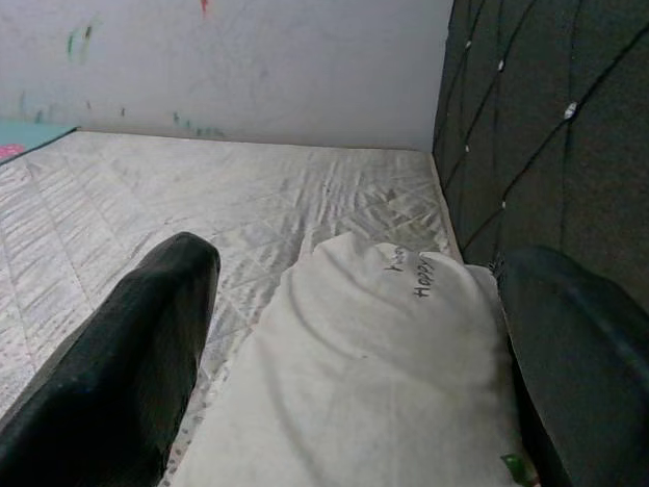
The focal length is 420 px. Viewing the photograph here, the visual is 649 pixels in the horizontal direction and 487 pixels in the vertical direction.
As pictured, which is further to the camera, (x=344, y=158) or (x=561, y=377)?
(x=344, y=158)

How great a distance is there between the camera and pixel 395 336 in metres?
0.443

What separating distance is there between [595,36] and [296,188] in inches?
29.59

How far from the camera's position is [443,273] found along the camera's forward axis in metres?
0.558

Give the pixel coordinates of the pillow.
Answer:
(374, 389)

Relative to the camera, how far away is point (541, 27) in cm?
52.9

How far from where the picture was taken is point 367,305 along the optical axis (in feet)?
1.606

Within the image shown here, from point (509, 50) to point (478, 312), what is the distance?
16.09 inches

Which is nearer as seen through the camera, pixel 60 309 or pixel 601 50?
pixel 601 50

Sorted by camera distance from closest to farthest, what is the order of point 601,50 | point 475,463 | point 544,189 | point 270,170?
point 475,463 → point 601,50 → point 544,189 → point 270,170

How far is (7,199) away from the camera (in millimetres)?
1016

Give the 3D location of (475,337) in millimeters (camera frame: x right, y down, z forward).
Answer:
(165, 103, 465)

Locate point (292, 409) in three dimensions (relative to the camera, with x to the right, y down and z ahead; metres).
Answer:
(-0.028, 0.147, 0.377)

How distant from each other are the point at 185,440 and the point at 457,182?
2.342 ft

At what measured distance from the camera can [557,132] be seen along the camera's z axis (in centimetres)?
46.8

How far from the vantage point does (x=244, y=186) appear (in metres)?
1.091

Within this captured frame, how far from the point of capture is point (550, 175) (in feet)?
1.579

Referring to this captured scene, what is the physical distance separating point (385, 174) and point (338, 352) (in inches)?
31.32
